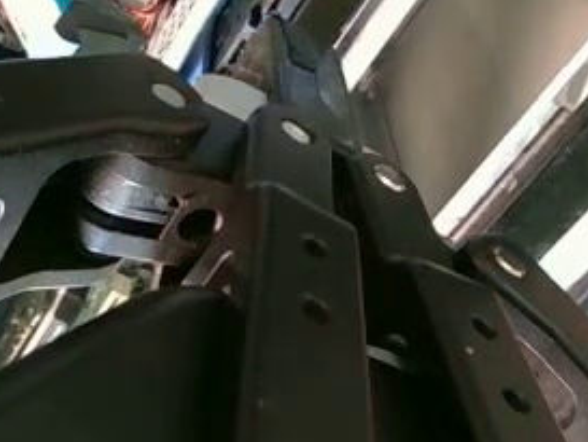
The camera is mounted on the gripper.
Distance of the point at (326, 223) from the lens? Answer in inches. -> 4
i need the depth for the point at (563, 145)
Answer in inches. -> 8
In terms of depth, which comes first from the camera: the point at (250, 229) or the point at (576, 160)? -> point at (250, 229)
Depth order question: does the point at (444, 225) come after the point at (287, 283) going away from the camera? -> Yes.
How far does the point at (207, 296) lie from the point of view of this shot? Answer in inches. -> 4
